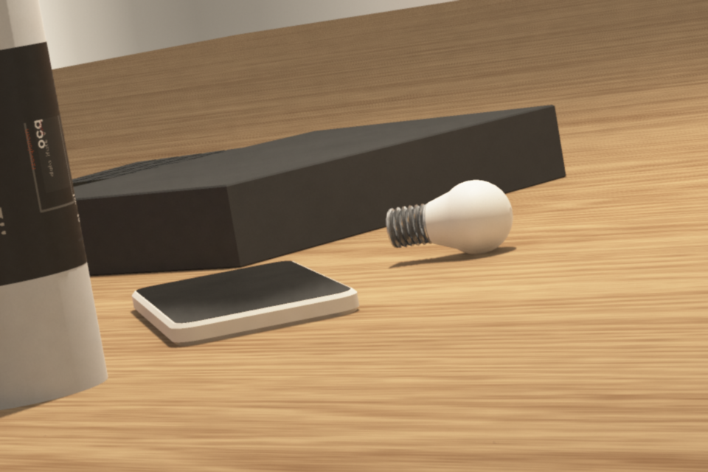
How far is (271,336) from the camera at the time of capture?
872 millimetres

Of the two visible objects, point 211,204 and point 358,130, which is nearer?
point 211,204

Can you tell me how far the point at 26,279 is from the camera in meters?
0.808

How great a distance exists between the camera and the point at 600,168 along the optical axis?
1.282m

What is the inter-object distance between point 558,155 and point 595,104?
0.511 meters

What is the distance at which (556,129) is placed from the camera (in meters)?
1.263

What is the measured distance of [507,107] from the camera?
190.3cm

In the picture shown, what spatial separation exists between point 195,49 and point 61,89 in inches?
63.55

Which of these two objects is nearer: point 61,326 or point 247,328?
point 61,326

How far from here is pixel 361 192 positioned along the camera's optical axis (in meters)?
1.162

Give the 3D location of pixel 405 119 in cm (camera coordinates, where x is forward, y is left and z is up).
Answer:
(197.3, -4.1, 9.3)

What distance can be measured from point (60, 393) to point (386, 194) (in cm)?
38.4

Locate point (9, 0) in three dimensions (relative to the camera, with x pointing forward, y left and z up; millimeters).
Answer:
(806, 112, 76)

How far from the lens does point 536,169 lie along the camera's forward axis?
4.104ft

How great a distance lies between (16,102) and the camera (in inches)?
31.74

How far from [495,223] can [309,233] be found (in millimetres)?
163

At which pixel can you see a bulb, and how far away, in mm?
(455,220), 994 mm

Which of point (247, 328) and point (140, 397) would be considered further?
point (247, 328)

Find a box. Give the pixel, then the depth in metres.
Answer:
(305, 189), 1.137 metres
